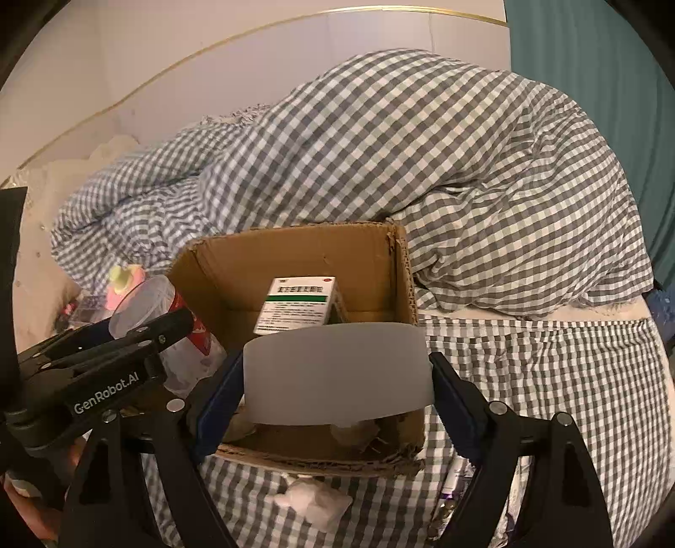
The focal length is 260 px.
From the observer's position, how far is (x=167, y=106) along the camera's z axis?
3.055 feet

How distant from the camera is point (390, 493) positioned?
0.20 meters

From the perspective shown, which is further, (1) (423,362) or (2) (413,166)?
(2) (413,166)

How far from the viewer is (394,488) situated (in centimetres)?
20.0

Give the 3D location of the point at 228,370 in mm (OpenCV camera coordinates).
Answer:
(-41, 34, 90)

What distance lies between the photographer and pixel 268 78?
0.84 m

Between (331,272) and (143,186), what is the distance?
1.319 ft

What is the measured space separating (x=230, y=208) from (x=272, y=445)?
0.29m

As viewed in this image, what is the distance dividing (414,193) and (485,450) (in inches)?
9.71

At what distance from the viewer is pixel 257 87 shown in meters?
0.87

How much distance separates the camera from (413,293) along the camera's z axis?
189 millimetres

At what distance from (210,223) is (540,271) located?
16.59 inches

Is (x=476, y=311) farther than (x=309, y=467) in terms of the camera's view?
Yes

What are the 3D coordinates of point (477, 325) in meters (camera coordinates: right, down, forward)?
(0.190, 0.058, 0.311)

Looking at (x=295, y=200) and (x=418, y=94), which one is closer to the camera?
(x=418, y=94)

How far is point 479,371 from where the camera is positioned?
0.887ft

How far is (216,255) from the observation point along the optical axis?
12.06 inches

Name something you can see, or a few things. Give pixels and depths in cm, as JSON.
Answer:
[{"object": "flat lid", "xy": [338, 371], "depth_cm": 8.0}, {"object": "bed", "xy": [549, 380], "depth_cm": 23.7}]
